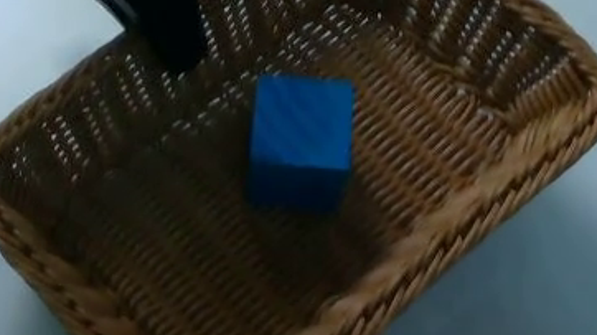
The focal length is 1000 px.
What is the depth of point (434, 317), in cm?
53.3
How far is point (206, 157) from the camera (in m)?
0.56
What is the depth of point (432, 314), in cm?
53.4
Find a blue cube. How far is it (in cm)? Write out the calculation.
Position in the image: (302, 139)
Endpoints: (295, 208), (306, 78)
Size in the image = √((306 − 295)² + (208 − 78)²) = 130 px
Actual size ≈ 7.1 cm
Distance from the camera = focal length × actual size ÷ size in the image = 1000 × 7.1 ÷ 130 = 54.6 cm
